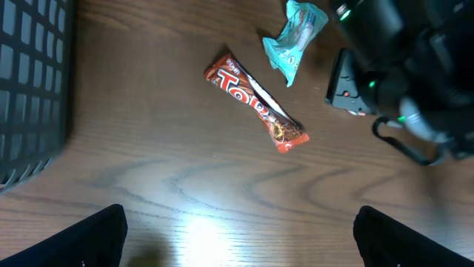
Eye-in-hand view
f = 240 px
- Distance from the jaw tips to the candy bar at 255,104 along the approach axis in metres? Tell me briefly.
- Around 0.244 metres forward.
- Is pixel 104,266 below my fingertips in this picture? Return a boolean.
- True.
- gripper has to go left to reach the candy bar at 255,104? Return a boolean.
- false
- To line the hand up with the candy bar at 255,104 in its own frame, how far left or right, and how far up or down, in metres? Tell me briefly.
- It's 0.022 metres right and 0.037 metres down.
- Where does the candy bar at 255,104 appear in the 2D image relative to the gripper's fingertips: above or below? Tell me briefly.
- In the 2D image, the candy bar at 255,104 is above the gripper's fingertips.
